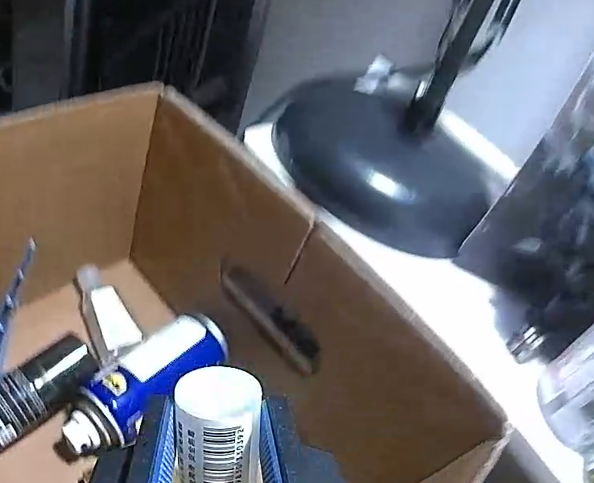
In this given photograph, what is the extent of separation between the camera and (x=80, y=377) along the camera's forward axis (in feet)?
0.840

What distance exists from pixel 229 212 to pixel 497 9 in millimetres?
194

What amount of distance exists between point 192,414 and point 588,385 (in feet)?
0.622

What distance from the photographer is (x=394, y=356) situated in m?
0.231

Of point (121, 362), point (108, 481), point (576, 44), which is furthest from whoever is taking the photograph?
point (576, 44)

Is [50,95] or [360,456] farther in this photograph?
[50,95]

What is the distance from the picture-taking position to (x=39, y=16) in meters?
0.281

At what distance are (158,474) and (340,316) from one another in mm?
170

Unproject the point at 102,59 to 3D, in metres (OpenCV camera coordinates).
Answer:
(-0.127, -0.127, 0.303)

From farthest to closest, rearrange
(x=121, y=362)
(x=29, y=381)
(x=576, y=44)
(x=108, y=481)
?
(x=576, y=44) > (x=121, y=362) > (x=29, y=381) > (x=108, y=481)

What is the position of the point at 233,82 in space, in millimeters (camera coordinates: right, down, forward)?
(-49, -133, 399)

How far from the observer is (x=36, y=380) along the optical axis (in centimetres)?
24.1

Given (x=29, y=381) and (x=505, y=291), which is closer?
(x=29, y=381)

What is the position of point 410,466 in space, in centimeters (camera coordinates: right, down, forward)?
(6.4, 11.7, 24.1)

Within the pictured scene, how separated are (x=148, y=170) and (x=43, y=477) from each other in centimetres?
20.6

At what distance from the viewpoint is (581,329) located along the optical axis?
225mm

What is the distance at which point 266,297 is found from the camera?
280 mm

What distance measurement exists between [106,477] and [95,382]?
0.620ft

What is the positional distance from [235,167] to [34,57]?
182 millimetres

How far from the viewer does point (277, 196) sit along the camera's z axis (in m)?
0.251

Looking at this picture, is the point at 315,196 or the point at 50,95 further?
the point at 50,95

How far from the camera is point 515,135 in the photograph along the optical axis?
35.0 centimetres

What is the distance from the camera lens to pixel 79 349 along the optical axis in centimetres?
26.3
